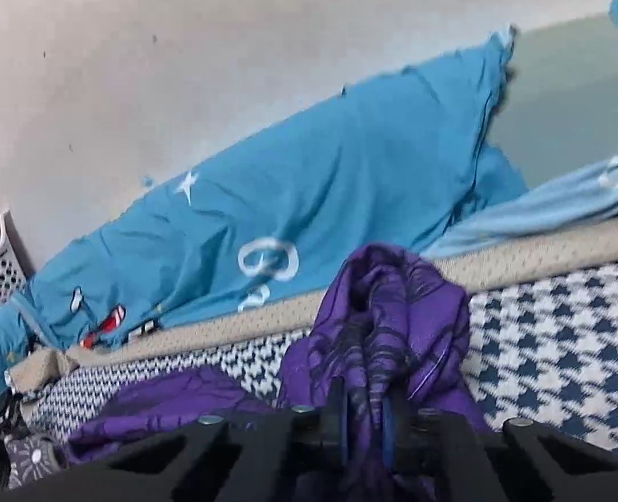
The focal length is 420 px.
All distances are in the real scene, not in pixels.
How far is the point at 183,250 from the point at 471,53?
0.362 m

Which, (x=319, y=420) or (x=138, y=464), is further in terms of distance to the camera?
(x=319, y=420)

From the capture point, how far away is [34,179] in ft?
2.281

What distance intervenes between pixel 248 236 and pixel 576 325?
314mm

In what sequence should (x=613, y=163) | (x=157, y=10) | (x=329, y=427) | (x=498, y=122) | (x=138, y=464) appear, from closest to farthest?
(x=138, y=464)
(x=329, y=427)
(x=613, y=163)
(x=498, y=122)
(x=157, y=10)

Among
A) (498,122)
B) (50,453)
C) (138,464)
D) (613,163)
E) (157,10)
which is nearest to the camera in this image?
(138,464)

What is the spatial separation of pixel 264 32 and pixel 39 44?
1.394 ft

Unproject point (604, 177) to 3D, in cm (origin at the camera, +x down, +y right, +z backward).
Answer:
(-6.0, 21.3, -25.4)

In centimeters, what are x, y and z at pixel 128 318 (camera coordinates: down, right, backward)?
(9.1, -26.2, -57.2)

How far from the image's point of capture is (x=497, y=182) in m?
0.304

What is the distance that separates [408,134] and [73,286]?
1.893ft

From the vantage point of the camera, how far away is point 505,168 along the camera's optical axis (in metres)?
0.300

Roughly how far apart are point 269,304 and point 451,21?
0.331m

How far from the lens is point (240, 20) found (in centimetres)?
42.4

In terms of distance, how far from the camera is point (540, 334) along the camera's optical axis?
23.4cm

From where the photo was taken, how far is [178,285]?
0.488m

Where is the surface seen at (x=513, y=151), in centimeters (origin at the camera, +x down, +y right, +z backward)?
(-8.0, 15.5, -29.5)

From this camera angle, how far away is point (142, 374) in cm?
49.1

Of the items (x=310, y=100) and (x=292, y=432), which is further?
(x=310, y=100)

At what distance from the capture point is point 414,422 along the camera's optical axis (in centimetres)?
9.2

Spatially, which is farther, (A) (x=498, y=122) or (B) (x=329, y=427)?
(A) (x=498, y=122)

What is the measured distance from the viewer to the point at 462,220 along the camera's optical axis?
12.73 inches

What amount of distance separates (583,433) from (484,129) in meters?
0.227
